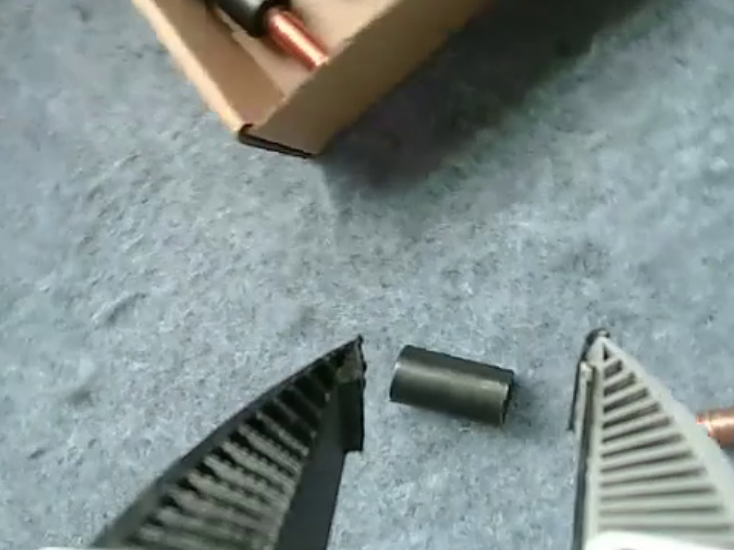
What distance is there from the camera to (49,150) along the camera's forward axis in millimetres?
253

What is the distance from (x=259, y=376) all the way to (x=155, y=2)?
11.7cm

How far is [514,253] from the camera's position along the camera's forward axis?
0.666 feet

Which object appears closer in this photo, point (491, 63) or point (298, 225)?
point (491, 63)

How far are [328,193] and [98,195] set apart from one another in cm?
8.6

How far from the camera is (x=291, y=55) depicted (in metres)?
0.213

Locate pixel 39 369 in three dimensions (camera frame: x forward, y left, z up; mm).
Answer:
(259, 118, -34)

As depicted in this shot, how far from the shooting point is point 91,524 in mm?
257

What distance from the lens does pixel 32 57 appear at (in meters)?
0.254

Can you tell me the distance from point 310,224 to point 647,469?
14.7cm

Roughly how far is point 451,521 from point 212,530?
0.143 m

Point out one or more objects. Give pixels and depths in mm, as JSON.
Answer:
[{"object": "short black sleeve", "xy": [449, 383], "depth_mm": 195}]

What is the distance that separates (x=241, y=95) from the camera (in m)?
0.187

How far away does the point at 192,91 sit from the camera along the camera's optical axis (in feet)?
0.769

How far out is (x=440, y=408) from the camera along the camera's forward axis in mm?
198

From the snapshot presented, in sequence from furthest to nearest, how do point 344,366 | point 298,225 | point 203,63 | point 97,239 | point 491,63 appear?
point 97,239 > point 298,225 > point 491,63 > point 203,63 > point 344,366

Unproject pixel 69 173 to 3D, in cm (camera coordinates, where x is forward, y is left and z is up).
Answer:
(25.1, 10.5, 3.6)

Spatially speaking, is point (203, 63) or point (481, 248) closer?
point (203, 63)
